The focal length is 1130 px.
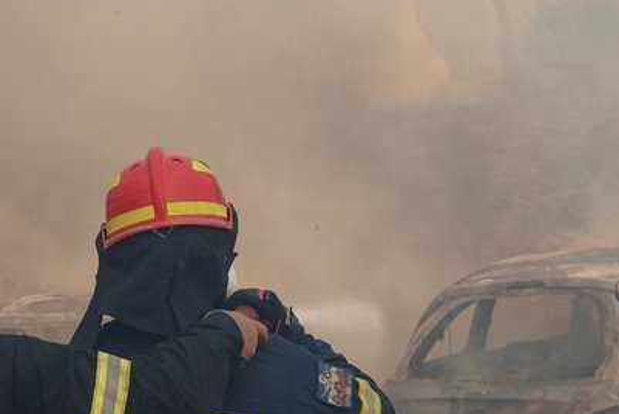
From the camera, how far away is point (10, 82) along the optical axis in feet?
46.8

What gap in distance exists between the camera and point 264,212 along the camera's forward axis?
46.2 ft

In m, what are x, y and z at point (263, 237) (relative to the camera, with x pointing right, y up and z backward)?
(-0.57, -0.37, -13.78)

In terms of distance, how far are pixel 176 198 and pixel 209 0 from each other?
567 inches

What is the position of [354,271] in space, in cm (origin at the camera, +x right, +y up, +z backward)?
(52, -76, -1336)

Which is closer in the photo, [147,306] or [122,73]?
[147,306]

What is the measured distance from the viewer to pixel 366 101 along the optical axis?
1829 centimetres

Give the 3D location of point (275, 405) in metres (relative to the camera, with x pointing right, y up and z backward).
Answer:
(-0.08, -0.45, -2.54)

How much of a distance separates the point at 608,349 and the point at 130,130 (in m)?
9.72

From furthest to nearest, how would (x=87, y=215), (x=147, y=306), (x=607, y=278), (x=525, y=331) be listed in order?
(x=87, y=215) → (x=525, y=331) → (x=607, y=278) → (x=147, y=306)

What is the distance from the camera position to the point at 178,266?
8.56 ft

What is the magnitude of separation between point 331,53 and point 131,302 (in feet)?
51.4

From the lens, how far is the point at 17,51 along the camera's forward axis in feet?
47.6

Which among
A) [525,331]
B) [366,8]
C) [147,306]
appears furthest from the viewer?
[366,8]

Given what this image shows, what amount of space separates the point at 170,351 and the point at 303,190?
1220 cm

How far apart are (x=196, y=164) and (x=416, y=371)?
410 centimetres

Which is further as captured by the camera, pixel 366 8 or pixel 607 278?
pixel 366 8

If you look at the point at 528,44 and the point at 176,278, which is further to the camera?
the point at 528,44

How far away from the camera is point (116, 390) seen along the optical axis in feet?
7.08

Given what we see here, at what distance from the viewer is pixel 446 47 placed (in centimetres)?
2852

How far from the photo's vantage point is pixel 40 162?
1413cm

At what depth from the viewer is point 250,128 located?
15.4m

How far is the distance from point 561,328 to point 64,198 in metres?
6.29
